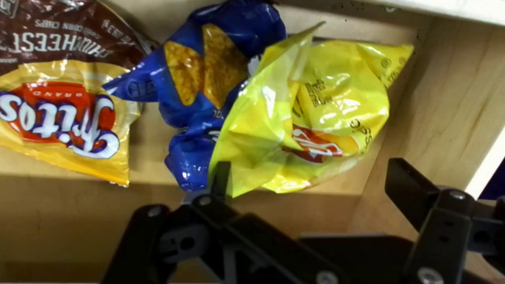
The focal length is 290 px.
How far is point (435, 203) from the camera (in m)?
0.110
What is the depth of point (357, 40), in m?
0.204
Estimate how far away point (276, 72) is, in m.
0.137
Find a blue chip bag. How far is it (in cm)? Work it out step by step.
Position in the image: (190, 76)
Endpoints: (169, 124), (285, 29)
Apparent size = sqrt((285 - 169)^2 + (124 - 29)^2) = 150 px
Physical size: about 9.0 cm
Distance = focal length * physical size / apparent size = 290 * 9.0 / 150 = 17.4 cm
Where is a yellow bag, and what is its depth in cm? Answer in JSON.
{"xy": [307, 117], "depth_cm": 16.7}
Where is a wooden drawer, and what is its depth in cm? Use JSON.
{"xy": [65, 211], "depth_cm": 25.3}
